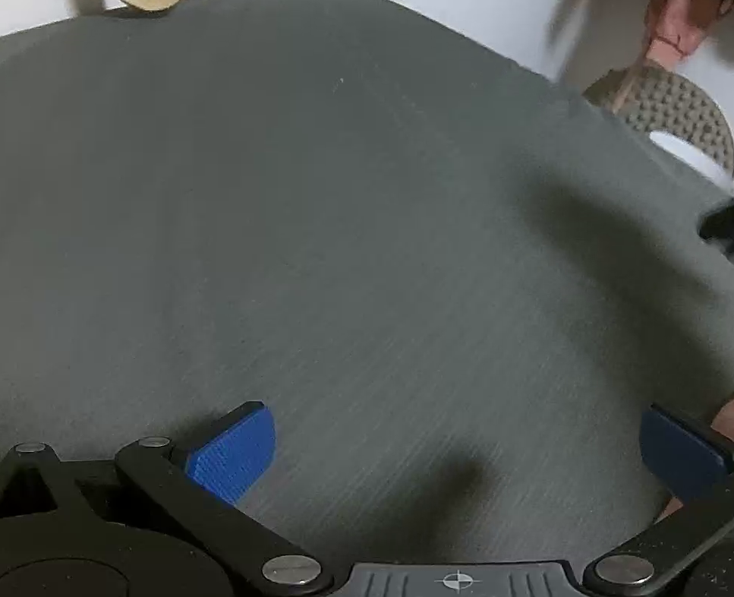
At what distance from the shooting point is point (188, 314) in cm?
20.9

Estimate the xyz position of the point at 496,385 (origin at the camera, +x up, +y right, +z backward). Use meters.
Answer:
(-0.035, 0.051, -0.227)

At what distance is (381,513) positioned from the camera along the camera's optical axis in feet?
0.574

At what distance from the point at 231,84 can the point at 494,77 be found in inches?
9.72

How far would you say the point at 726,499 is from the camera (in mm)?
69

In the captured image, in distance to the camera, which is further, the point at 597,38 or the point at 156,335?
the point at 597,38

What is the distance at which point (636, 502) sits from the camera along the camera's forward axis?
199 mm

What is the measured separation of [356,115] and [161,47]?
0.147m

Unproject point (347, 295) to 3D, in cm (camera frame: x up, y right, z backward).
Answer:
(0.1, -0.8, -24.1)

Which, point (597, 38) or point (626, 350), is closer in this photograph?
point (626, 350)

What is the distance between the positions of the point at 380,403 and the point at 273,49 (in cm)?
29.5

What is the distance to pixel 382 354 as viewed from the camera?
222 millimetres

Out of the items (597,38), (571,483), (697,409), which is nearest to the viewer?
(571,483)

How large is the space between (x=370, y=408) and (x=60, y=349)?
0.113 metres

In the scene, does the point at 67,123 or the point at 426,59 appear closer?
the point at 67,123

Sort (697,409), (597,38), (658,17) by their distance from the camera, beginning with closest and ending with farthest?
(697,409)
(658,17)
(597,38)

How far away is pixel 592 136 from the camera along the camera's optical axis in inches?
17.35

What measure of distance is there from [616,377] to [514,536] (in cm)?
10.4

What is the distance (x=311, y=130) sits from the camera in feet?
1.064

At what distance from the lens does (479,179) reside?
0.339m

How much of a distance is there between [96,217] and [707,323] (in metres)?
0.326

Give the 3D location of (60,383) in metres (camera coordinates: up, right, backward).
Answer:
(-0.029, -0.104, -0.173)

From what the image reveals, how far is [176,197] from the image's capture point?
0.826ft
